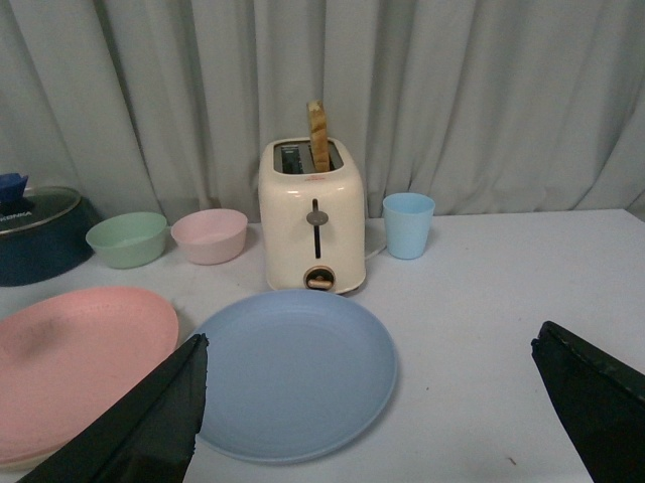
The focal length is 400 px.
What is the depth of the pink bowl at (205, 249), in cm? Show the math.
True span ~ 11.4 cm
Opposite edges: (172, 236), (245, 236)
Span in pixels = 245 - 172 = 73 px
Distance = focal length * true span / span in pixels = 400 * 11.4 / 73 = 62.5 cm
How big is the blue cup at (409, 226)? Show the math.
True span ~ 10.5 cm
Opposite edges: (409, 193), (409, 259)
Span in pixels = 259 - 193 = 66 px
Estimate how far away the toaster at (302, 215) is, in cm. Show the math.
True span ~ 12.5 cm
Opposite edges: (261, 216), (364, 215)
Span in pixels = sqrt((364 - 261)**2 + (216 - 215)**2) = 103 px
Distance = focal length * true span / span in pixels = 400 * 12.5 / 103 = 48.5 cm
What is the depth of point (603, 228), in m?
0.68
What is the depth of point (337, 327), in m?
0.48
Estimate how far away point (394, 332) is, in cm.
47.8
